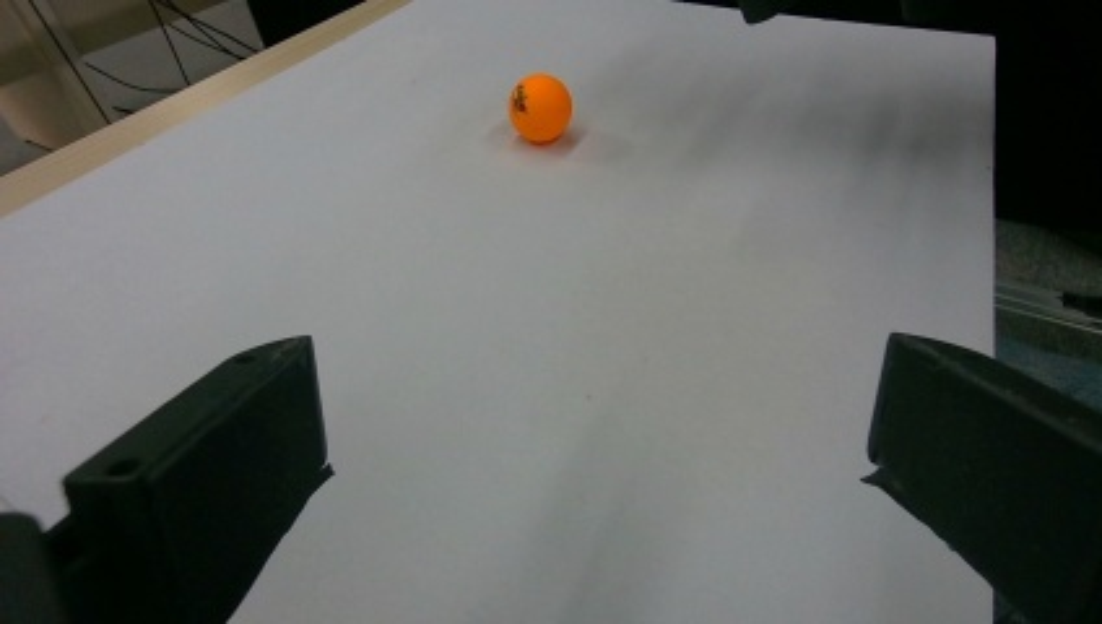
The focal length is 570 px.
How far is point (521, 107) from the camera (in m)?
0.348
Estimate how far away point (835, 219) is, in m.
0.309
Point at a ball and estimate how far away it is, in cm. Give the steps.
Location: (541, 107)
Opposite edges: (540, 74), (540, 144)
Apparent size = 144 - 74 = 70 px
True size ~ 4.2 cm
Distance = focal length * true size / apparent size = 570 * 4.2 / 70 = 34.2 cm
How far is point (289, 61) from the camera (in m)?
0.511
